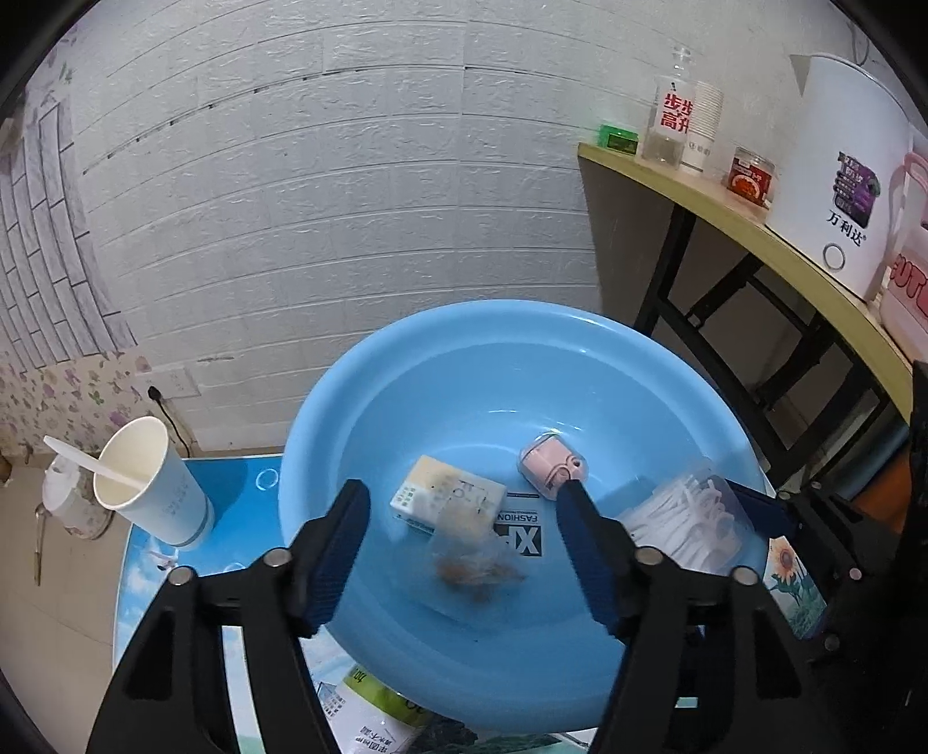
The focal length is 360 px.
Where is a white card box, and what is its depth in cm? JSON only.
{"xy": [442, 495], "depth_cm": 21.5}
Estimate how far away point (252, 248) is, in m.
0.473
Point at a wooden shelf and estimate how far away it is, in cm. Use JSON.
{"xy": [749, 227], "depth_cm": 21.0}
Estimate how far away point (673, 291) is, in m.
0.540
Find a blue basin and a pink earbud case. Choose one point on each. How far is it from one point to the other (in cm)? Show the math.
Blue basin: at (325, 464), depth ≈ 16.4 cm
Pink earbud case: at (551, 470), depth ≈ 23.1 cm
Gap across the image ≈ 12.8 cm
Depth gap = 23.1 − 16.4 = 6.7 cm
Total distance = √(gap across the image² + depth gap²) = √(12.8² + 6.7²) = 14.4 cm
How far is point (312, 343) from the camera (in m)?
0.634
